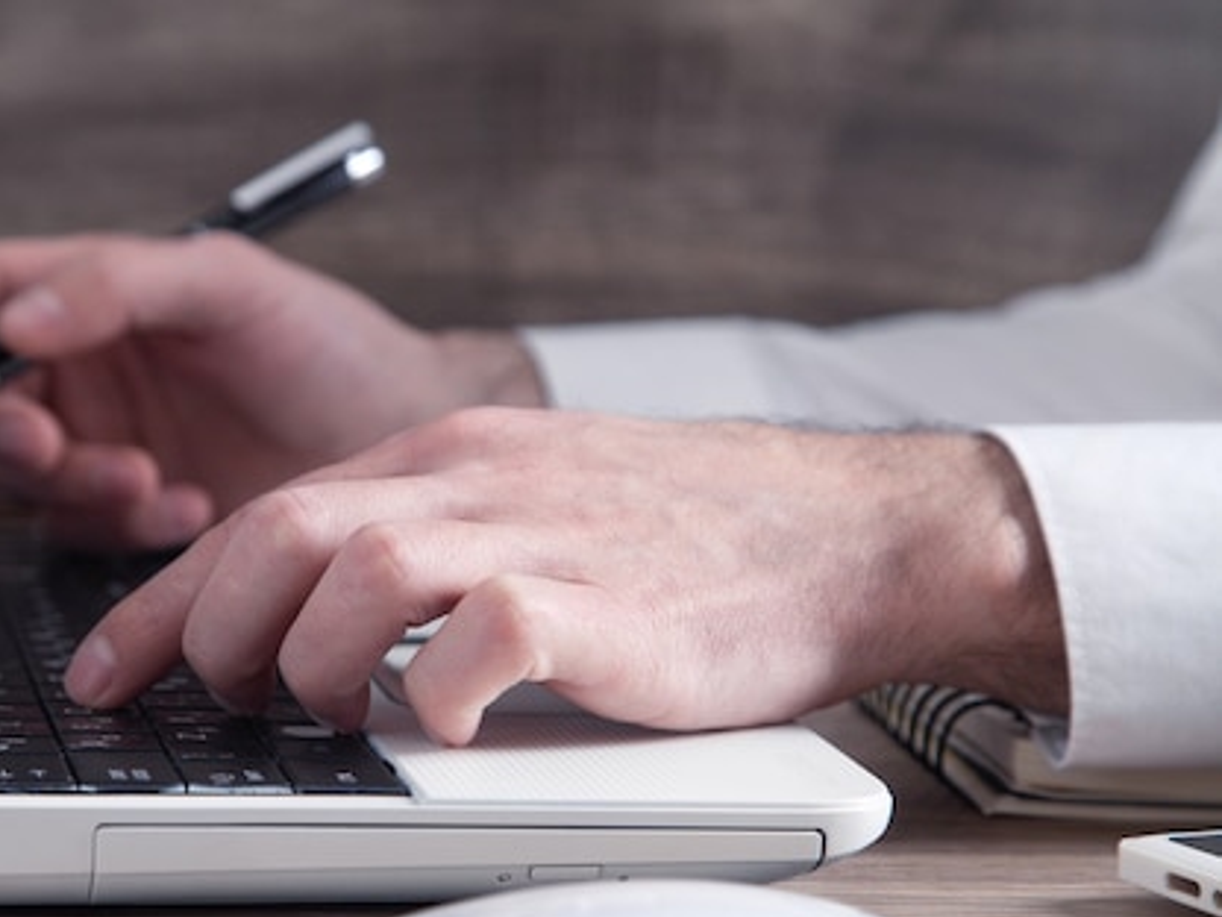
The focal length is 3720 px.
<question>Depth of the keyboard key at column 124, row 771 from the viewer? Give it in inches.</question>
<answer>Estimated at 23.5 in.</answer>
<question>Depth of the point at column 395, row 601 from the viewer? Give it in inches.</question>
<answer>Estimated at 24.2 in.</answer>
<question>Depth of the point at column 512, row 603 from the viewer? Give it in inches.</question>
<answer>Estimated at 24.1 in.</answer>
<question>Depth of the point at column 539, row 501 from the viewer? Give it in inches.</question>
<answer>Estimated at 25.8 in.</answer>
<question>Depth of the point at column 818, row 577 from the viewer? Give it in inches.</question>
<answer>Estimated at 26.2 in.</answer>
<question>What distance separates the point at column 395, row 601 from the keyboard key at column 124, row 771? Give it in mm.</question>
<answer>I get 55 mm.</answer>
